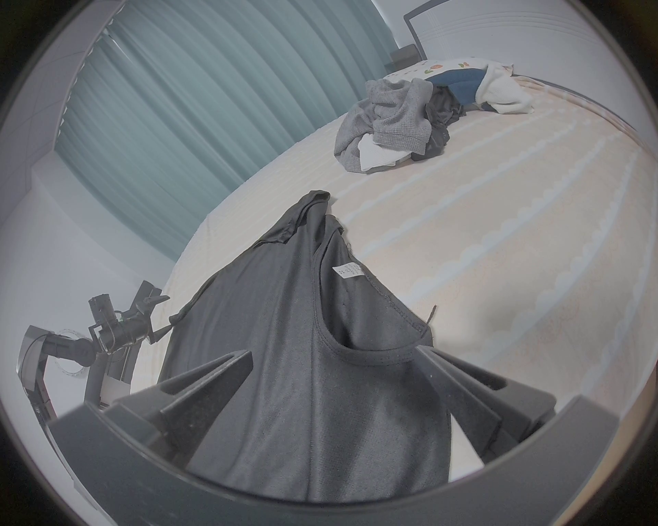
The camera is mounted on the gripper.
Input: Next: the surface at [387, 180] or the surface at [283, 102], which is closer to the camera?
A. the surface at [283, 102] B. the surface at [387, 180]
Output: B
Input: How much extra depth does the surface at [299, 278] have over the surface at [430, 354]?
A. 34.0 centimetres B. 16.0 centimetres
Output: B
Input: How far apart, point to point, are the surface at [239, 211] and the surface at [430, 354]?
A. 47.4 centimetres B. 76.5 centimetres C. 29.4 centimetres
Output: B
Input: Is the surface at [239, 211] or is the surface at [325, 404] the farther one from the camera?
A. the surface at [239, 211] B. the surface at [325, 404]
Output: A
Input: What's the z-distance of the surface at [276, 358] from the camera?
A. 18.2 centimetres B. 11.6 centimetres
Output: A
